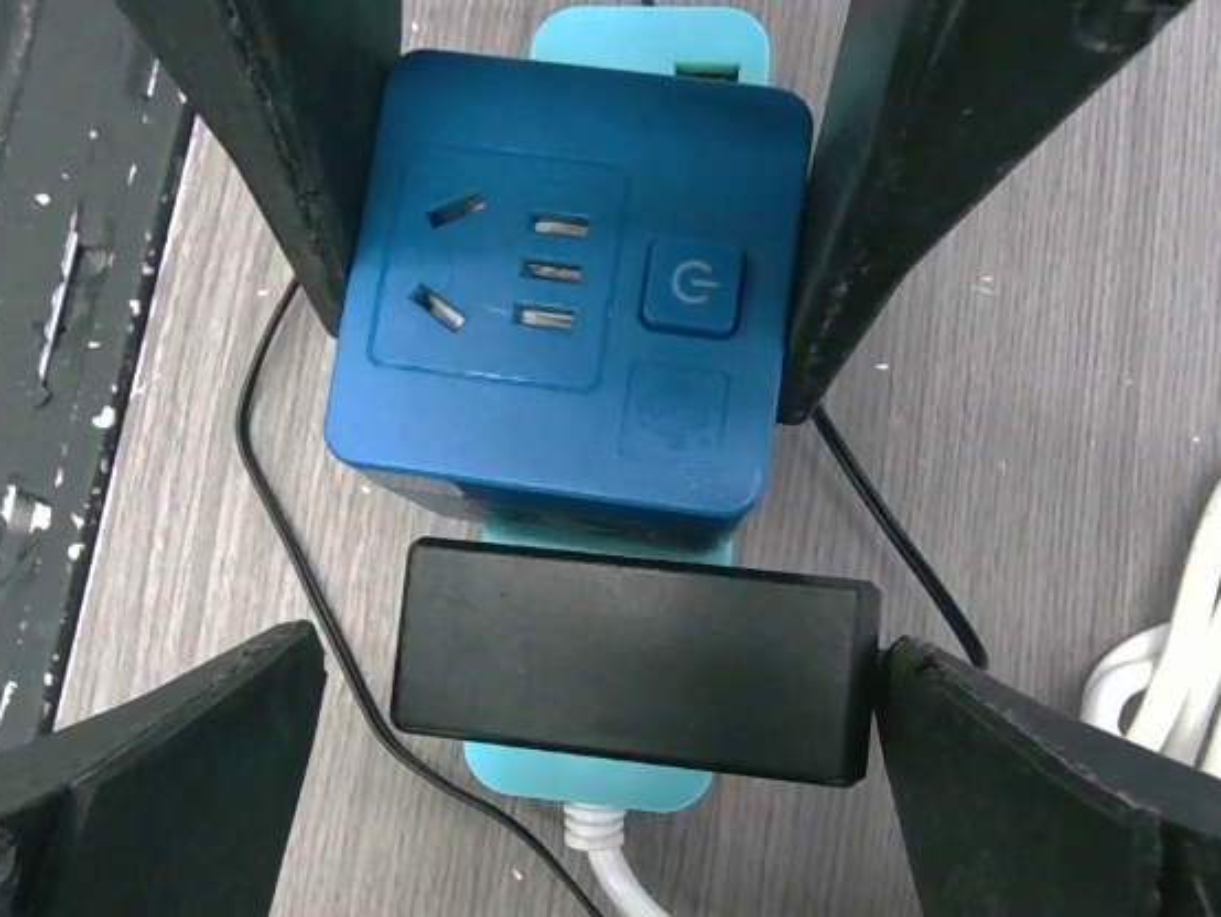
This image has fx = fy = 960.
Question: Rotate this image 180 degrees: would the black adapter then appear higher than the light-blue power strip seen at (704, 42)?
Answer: yes

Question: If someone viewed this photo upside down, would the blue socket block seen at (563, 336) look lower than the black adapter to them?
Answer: yes

